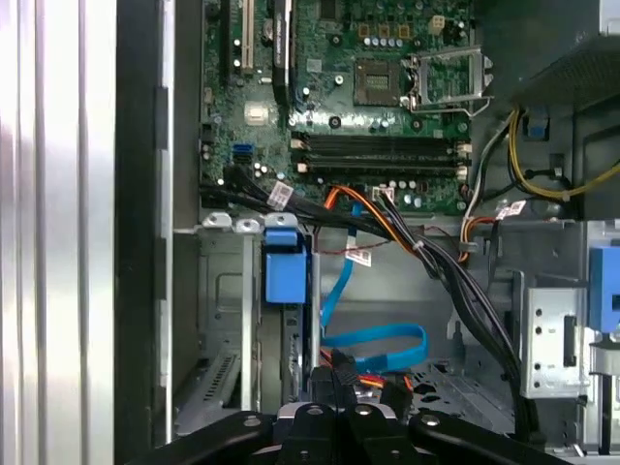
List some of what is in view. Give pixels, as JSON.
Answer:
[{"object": "blue cable", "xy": [391, 331]}]

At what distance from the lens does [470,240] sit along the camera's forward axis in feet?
1.116

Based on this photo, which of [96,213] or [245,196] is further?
[96,213]

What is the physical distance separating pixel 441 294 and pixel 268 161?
20.7cm

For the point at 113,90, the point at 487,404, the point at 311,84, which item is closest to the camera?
the point at 113,90

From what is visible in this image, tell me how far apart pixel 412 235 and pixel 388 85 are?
0.147m

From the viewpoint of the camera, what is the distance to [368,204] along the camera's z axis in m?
0.304

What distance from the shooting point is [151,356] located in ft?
0.627

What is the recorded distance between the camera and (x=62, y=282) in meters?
0.360

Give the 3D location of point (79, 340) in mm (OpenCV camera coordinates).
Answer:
(-216, 98, 362)

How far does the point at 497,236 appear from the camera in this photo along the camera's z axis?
28.8cm

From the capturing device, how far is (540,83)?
28.3 cm

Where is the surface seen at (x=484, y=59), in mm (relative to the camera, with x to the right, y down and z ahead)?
(152, -152, 327)

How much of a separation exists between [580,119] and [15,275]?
21.78 inches

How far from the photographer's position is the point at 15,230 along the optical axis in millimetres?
358

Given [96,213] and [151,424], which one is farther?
[96,213]

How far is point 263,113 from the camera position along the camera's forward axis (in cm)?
34.6

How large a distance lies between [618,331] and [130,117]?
0.283m
